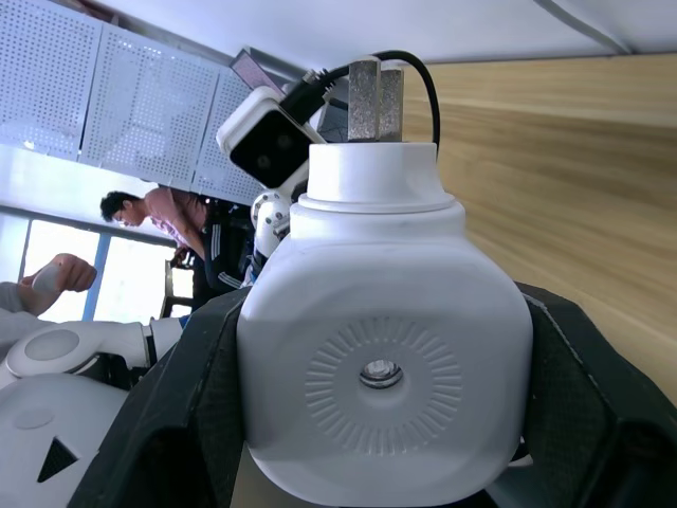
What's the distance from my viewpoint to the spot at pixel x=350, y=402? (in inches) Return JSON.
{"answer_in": 3.2}
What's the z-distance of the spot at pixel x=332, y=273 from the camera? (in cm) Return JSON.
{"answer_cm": 7.2}
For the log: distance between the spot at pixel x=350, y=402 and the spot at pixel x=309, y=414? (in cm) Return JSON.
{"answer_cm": 0.8}
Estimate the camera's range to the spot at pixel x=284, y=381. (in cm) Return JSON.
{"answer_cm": 7.7}
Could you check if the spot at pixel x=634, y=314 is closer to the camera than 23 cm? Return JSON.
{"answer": false}
